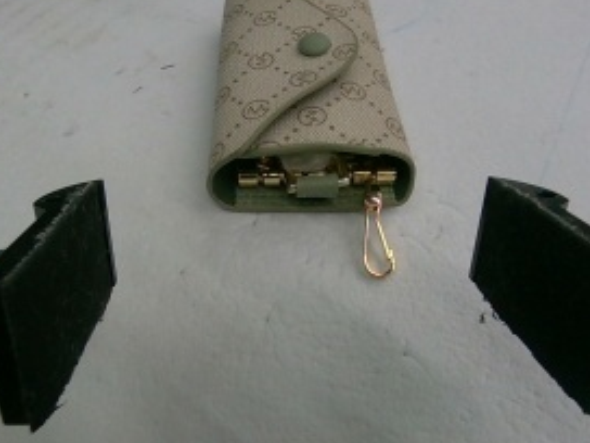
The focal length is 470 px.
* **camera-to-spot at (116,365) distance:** 0.117 metres
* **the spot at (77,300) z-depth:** 0.081 metres
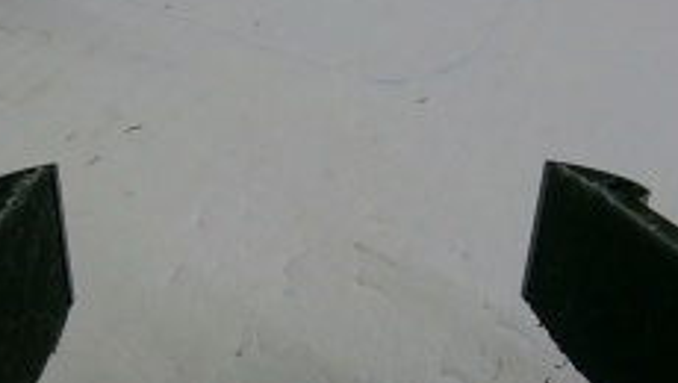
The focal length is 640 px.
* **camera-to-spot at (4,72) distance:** 0.215 metres
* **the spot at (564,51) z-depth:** 0.231 metres
